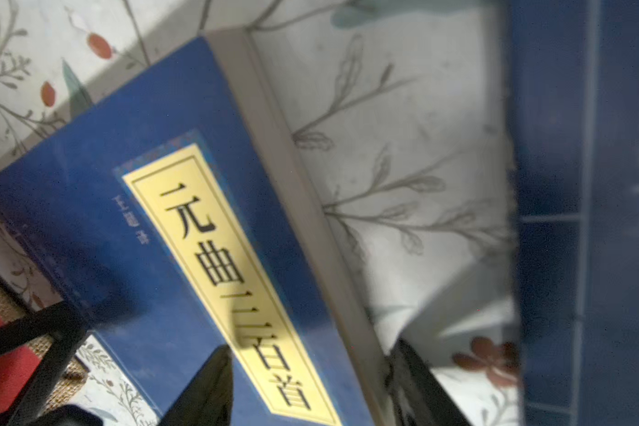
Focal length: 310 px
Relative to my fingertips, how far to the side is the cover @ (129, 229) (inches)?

Best guess: 2.2 inches left.

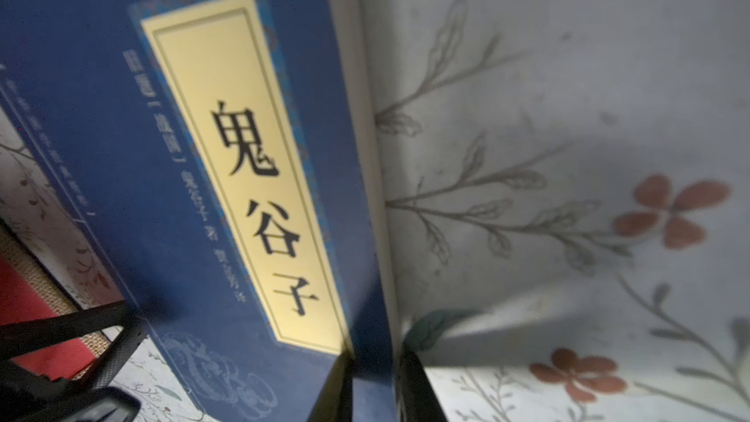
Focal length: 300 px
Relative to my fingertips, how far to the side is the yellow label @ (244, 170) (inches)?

Best guess: 1.3 inches left.

